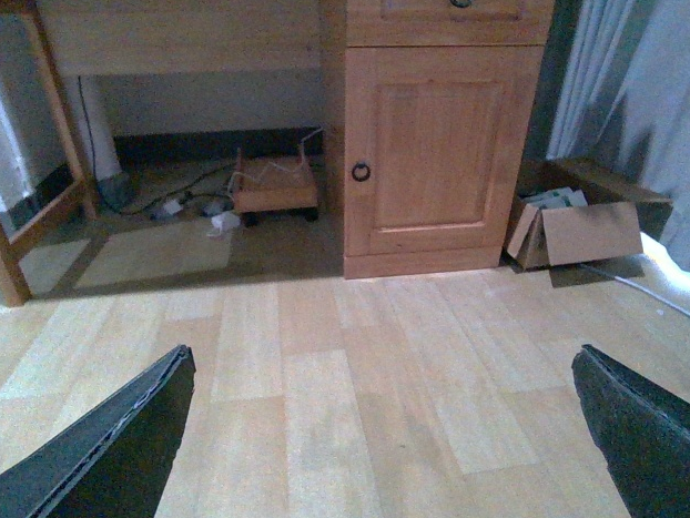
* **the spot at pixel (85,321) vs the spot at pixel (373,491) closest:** spot at pixel (373,491)
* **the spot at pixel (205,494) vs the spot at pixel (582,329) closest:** spot at pixel (205,494)
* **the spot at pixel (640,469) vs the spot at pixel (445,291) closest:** spot at pixel (640,469)
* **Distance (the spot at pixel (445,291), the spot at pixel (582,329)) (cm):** 29.9
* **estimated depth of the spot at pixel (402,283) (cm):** 107.0
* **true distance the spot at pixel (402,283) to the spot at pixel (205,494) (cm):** 62.5
